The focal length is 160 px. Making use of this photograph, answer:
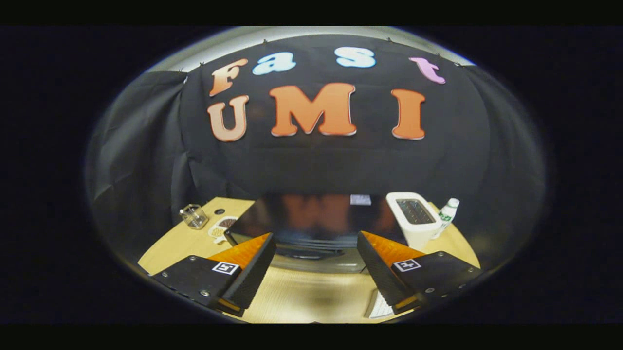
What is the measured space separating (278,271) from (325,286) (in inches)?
5.71

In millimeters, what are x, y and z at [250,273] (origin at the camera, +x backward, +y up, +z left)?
(-78, -67, 41)

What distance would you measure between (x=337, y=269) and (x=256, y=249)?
13.46 inches

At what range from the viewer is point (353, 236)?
0.339 m

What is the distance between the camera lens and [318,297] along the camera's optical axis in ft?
1.004

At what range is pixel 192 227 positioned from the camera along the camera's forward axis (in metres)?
0.564

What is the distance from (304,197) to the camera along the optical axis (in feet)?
1.727

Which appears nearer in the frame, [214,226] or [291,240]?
[291,240]

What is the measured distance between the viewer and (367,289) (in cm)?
31.0

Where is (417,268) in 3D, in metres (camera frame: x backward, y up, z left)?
(-0.064, -0.058, -0.059)

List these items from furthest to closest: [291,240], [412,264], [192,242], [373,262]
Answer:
[192,242], [291,240], [373,262], [412,264]

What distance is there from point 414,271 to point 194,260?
134 mm

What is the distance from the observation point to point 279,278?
1.202ft

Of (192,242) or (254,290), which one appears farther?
(192,242)

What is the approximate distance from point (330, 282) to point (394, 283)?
0.383 metres

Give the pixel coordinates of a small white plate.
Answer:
[221, 228]

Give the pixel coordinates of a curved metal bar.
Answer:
(316, 265)

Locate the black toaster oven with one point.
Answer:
(316, 221)

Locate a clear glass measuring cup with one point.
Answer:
(193, 216)

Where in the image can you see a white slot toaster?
[413,218]

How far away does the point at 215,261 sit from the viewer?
74 mm

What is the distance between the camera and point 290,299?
0.984 ft

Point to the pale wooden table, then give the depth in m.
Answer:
[311,291], 0.325 m
